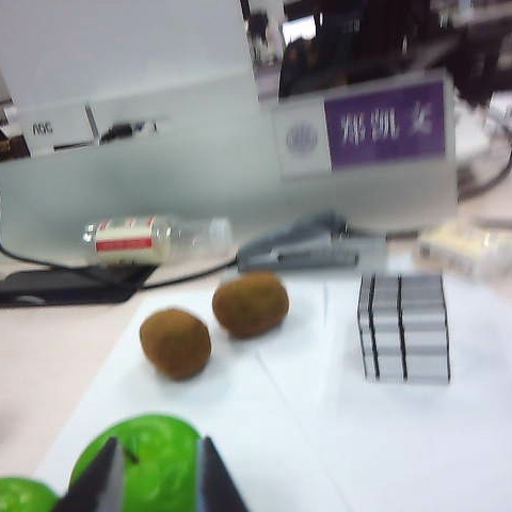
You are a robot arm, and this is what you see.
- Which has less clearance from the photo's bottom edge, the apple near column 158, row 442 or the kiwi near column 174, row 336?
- The apple.
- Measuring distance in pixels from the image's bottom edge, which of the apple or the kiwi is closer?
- The apple.
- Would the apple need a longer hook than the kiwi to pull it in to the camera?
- No.
